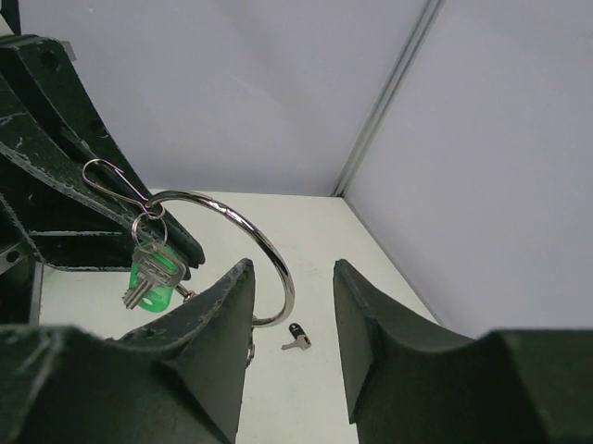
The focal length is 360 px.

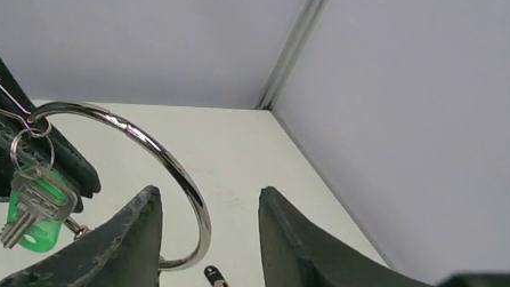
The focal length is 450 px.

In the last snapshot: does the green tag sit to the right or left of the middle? left
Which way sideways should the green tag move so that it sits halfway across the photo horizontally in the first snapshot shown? right
